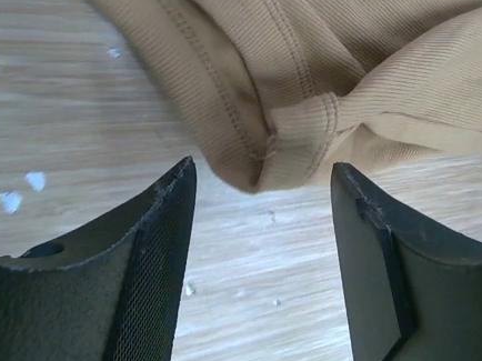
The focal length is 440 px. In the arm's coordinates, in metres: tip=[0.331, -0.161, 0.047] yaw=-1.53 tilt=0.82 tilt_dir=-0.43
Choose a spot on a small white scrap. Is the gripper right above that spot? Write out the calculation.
Small white scrap: at (10, 200)
Where the gripper would land: (240, 154)
Gap right in the picture ≈ -0.079 m
Gap up in the picture ≈ -0.010 m
Picture right, in the arm's axes = (cos(yaw), sin(yaw)) = (cos(-1.53), sin(-1.53)) = (0.041, -0.999)
Picture up, in the arm's axes = (-sin(yaw), cos(yaw)) = (0.999, 0.041)
Move = gap right * picture right + gap up * picture up = -0.079 * (0.041, -0.999) + (-0.010) * (0.999, 0.041) = (-0.013, 0.079) m
Target = tip + move = (0.331, -0.161) + (-0.013, 0.079) = (0.318, -0.082) m
Distance to move = sqrt((-0.013)^2 + 0.079^2) = 0.080 m
Lined up (within 0.02 m)? 0.080 >= 0.02, so no
